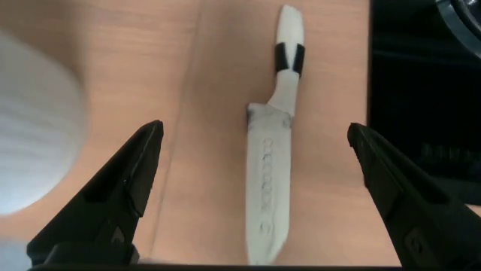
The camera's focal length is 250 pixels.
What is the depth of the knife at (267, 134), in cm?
26.1
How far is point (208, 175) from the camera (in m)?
0.258
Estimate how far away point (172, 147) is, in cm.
26.4
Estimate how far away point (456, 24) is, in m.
0.292
